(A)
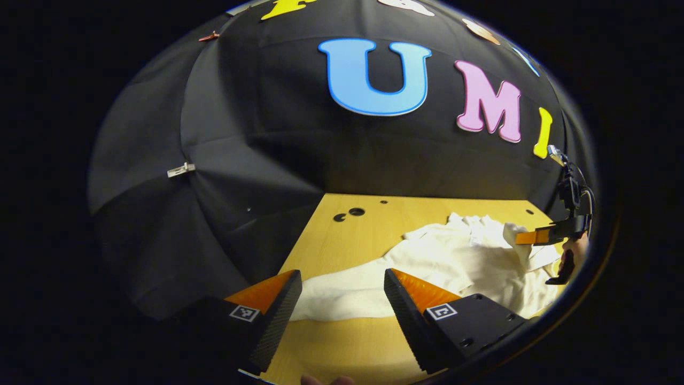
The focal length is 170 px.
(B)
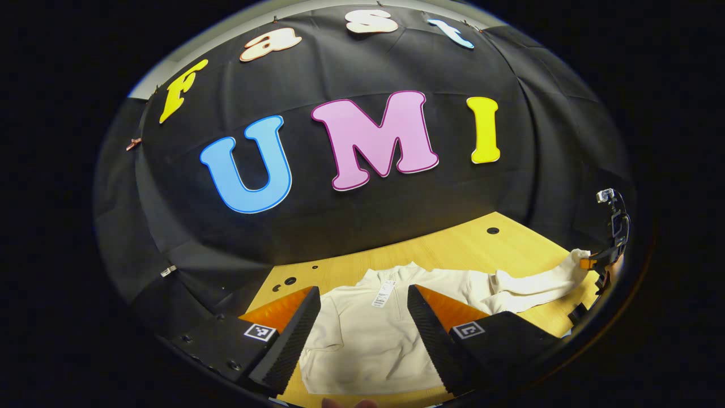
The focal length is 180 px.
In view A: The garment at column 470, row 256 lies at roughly 28.8 centimeters from the camera.
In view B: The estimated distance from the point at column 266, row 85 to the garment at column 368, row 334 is 83.8 centimeters.
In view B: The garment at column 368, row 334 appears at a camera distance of 31.4 centimeters.
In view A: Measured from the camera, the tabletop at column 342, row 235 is 43.7 centimeters away.
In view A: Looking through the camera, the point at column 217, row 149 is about 41.4 centimeters away.
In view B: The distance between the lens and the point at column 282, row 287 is 59.3 centimeters.
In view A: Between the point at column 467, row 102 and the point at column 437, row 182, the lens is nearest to the point at column 467, row 102.
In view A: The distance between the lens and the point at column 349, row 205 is 59.1 centimeters.
